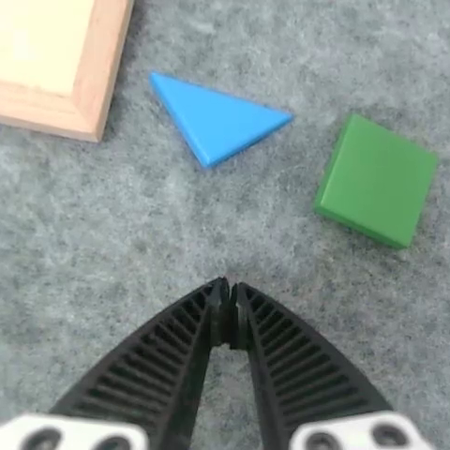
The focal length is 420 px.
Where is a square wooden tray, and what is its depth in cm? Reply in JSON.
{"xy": [35, 61], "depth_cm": 13.2}
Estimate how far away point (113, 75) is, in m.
0.133
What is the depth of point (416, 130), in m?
0.159
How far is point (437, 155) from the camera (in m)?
0.159
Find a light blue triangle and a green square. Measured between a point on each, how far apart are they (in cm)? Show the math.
Light blue triangle: at (220, 124), depth ≈ 13.6 cm
Green square: at (377, 180), depth ≈ 14.3 cm
Difference across the image ≈ 5.5 cm
Depth difference = 14.3 − 13.6 = 0.7 cm
Total distance = √(difference across the image² + depth difference²) = √(5.5² + 0.7²) = 5.5 cm
